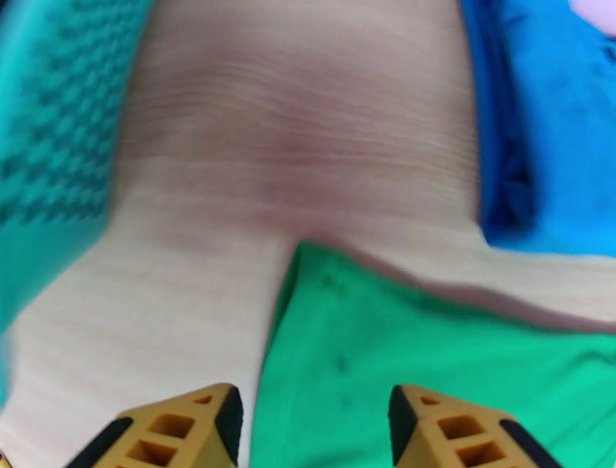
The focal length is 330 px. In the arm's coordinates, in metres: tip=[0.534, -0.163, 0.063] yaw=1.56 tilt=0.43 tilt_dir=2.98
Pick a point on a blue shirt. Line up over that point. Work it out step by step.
Blue shirt: pixel (547, 132)
Going straight down, the gripper lands at: (308, 343)
Offset right in the picture ≈ 0.091 m
Offset up in the picture ≈ 0.091 m
Picture right, in the arm's axes = (cos(yaw), sin(yaw)) = (cos(1.56), sin(1.56)) = (0.011, 1.000)
Picture up, in the arm's axes = (-sin(yaw), cos(yaw)) = (-1.000, 0.011)
Move = offset right · picture right + offset up · picture up = 0.091 · (0.011, 1.000) + 0.091 · (-1.000, 0.011) = (-0.090, 0.092) m
Target = tip + move = (0.534, -0.163) + (-0.090, 0.092) = (0.444, -0.071) m
Distance to move = √((-0.090)² + 0.092²) = 0.129 m
Already lined up (within 0.02 m)? 0.129 ≥ 0.02, so no
